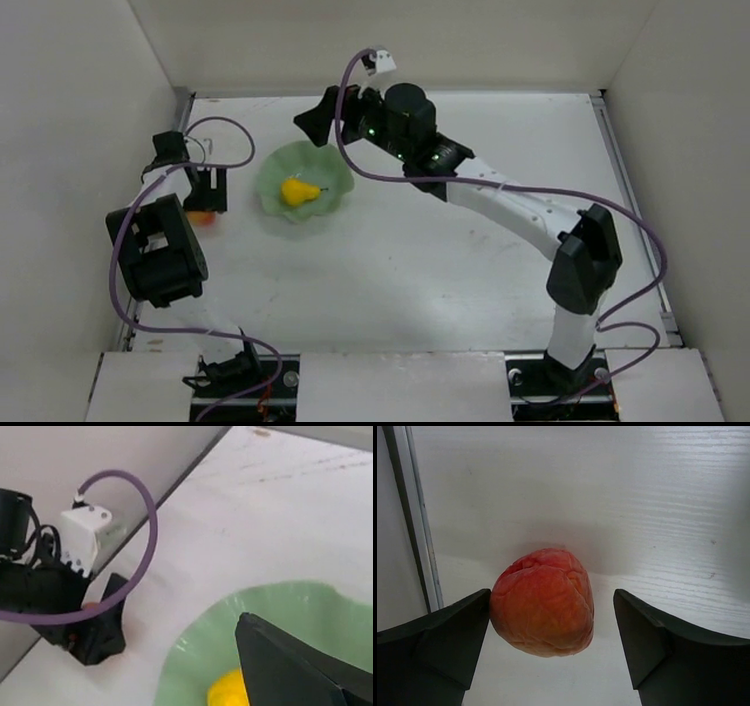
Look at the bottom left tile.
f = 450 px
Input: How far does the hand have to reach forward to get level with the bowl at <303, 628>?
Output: ~14.9 cm
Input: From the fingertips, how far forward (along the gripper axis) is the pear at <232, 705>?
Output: ~8.0 cm
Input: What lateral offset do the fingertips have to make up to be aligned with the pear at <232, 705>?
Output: 10.2 cm right
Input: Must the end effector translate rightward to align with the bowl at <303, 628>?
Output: yes
